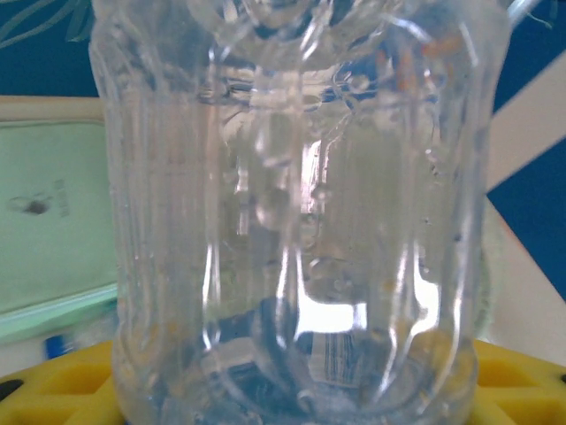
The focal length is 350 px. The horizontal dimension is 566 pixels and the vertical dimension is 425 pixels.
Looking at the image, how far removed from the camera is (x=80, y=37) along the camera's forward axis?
15.44 inches

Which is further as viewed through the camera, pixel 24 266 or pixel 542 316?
pixel 542 316

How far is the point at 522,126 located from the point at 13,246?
793 mm

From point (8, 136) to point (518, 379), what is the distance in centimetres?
54.1

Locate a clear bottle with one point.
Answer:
(301, 212)

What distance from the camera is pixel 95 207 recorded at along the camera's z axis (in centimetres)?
42.1

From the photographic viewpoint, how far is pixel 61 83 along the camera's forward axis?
0.43m

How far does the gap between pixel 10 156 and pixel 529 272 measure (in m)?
0.84

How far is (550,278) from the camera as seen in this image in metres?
0.62

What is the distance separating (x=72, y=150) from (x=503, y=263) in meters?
0.77

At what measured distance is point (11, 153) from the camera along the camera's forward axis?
0.42m

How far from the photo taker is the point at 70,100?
0.45 meters

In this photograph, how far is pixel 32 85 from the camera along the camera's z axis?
0.42 metres

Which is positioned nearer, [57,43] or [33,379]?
[33,379]

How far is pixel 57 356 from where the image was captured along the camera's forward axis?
36.7cm

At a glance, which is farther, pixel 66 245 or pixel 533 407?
pixel 66 245

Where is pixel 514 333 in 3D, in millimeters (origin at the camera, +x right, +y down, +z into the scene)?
(459, 241, 684)

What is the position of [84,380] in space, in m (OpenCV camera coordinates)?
(-0.042, 0.035, 0.073)
